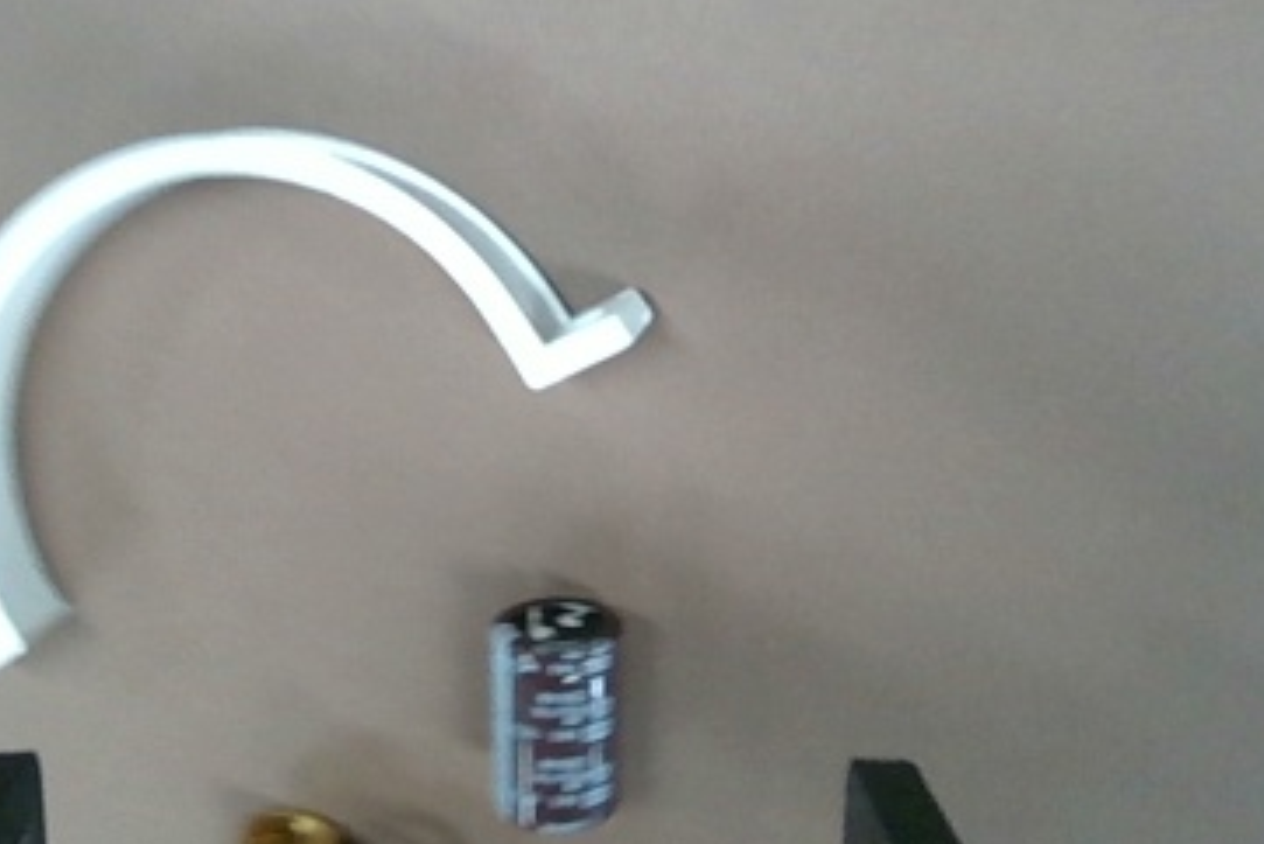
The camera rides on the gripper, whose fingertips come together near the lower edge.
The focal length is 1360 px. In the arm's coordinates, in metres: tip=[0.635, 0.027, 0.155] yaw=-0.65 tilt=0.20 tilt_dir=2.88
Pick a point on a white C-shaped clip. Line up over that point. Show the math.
White C-shaped clip: pixel (218, 159)
Where the gripper would land: (608, 474)
Gap right in the image ≈ -0.082 m
Gap up in the image ≈ 0.075 m
Image right, in the arm's axes = (cos(yaw), sin(yaw)) = (cos(-0.65), sin(-0.65)) = (0.796, -0.605)
Image up, in the arm's axes = (-sin(yaw), cos(yaw)) = (0.605, 0.796)
Move = gap right × image right + gap up × image up = -0.082 × (0.796, -0.605) + 0.075 × (0.605, 0.796) = (-0.020, 0.109) m
Target = tip + move = (0.635, 0.027) + (-0.020, 0.109) = (0.615, 0.136) m
Length of the move = √((-0.020)² + 0.109²) = 0.111 m
Already lined up (within 0.02 m)? 0.111 ≥ 0.02, so no
